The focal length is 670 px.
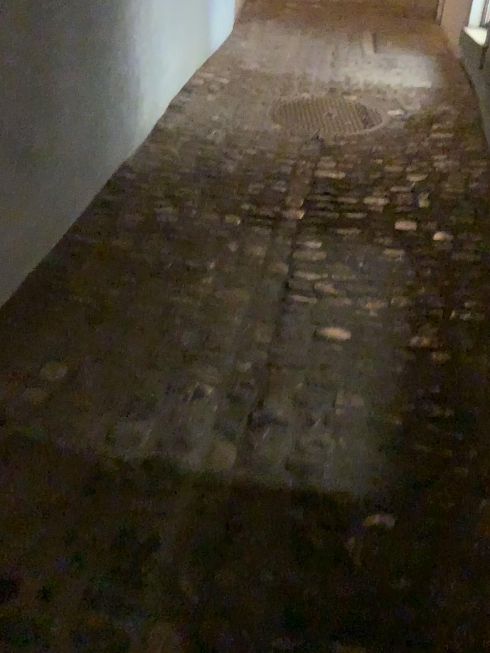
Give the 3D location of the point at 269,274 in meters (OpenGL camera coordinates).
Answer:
(0.09, 0.19, -2.38)

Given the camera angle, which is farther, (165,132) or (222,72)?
(222,72)

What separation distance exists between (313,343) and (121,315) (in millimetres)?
612

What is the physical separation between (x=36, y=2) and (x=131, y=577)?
1796mm

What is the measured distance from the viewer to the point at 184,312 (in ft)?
7.05

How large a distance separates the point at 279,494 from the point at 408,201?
1815mm

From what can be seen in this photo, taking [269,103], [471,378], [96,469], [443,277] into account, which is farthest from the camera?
[269,103]

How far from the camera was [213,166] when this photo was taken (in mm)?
3223

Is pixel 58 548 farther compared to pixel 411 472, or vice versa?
pixel 411 472

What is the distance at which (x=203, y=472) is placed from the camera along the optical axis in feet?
5.22

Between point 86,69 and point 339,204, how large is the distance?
1.17 m

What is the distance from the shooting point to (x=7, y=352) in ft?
6.29

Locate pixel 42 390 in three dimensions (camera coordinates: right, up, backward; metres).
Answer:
(-0.54, -0.17, -1.79)

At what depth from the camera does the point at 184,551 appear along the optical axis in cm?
140

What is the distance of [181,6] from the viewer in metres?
4.21

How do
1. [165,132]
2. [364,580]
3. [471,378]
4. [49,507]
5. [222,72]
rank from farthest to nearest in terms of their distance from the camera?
[222,72]
[165,132]
[471,378]
[49,507]
[364,580]

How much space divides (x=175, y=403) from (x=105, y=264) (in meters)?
0.78

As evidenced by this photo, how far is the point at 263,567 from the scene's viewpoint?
1363 mm

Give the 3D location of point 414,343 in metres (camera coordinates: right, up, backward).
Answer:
(0.52, -0.05, -2.02)

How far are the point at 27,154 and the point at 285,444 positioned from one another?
1.26 metres

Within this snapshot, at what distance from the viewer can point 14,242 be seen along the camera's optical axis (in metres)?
2.13

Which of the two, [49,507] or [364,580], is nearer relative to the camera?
[364,580]

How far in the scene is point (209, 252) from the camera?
8.17 feet
